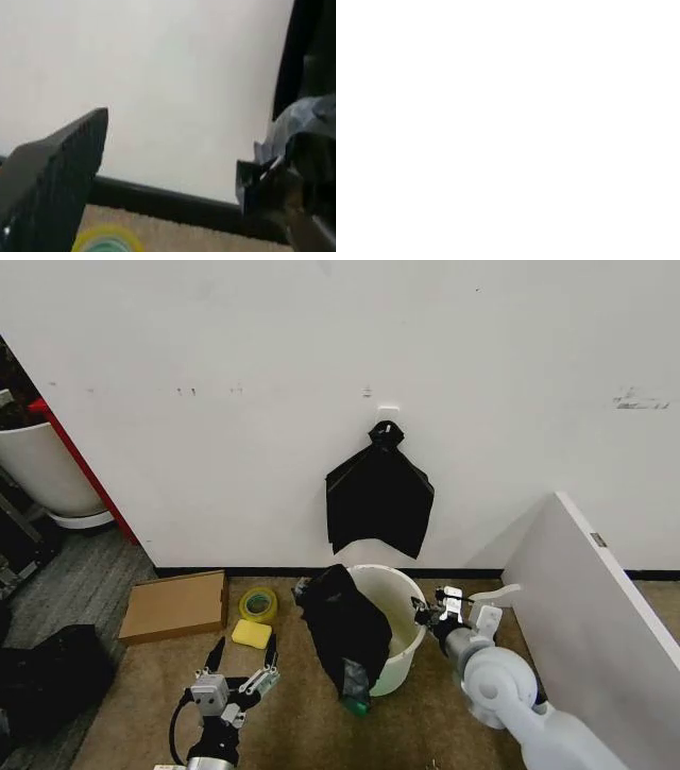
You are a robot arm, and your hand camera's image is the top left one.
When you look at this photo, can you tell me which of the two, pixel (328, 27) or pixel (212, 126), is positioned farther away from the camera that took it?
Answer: Pixel (212, 126)
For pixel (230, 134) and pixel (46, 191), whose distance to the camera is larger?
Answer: Pixel (230, 134)
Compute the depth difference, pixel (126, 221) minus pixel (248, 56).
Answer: 113 mm
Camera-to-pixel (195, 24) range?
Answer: 548 mm
